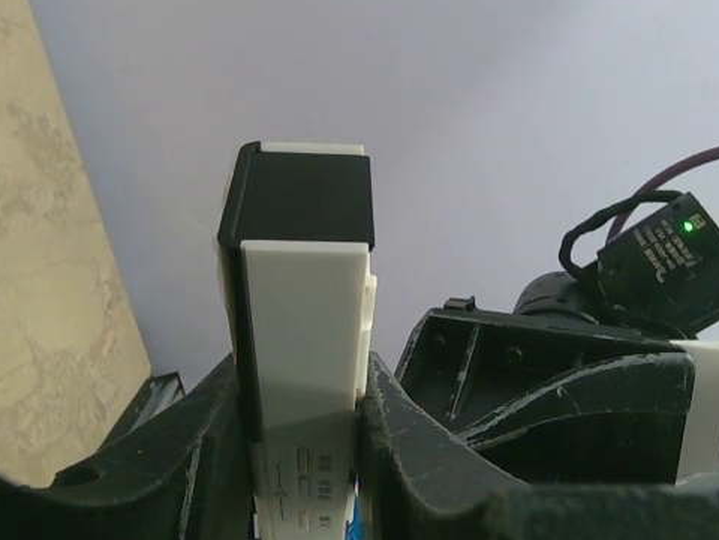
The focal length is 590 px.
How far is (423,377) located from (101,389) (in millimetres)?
477

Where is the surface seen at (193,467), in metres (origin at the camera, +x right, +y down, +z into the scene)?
(-0.022, 0.026, 0.077)

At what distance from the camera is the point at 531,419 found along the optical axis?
201 millimetres

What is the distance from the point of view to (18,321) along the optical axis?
0.481 meters

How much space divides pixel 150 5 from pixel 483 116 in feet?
1.369

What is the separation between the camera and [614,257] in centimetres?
29.3

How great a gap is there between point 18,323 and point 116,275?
215 millimetres

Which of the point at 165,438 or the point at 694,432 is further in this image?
the point at 694,432

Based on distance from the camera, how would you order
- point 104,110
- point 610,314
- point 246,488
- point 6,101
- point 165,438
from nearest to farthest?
point 165,438, point 246,488, point 610,314, point 6,101, point 104,110

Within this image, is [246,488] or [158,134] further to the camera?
[158,134]

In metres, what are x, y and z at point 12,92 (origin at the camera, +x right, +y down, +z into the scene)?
(-0.337, -0.173, 0.549)

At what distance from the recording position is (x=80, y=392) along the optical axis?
553 mm

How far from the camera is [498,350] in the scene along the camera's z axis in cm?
22.9

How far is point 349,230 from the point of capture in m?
0.086

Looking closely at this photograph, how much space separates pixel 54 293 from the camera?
54.4cm

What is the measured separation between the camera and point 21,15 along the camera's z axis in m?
0.600

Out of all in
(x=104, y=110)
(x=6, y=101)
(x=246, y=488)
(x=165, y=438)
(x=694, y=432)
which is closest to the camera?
(x=165, y=438)

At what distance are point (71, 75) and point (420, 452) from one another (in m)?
0.742

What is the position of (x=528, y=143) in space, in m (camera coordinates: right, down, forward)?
(0.208, -0.156, 0.725)

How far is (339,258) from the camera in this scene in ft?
0.275

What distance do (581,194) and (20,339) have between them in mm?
643

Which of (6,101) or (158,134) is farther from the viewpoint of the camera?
(158,134)

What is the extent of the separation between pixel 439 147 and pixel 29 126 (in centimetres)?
45.6
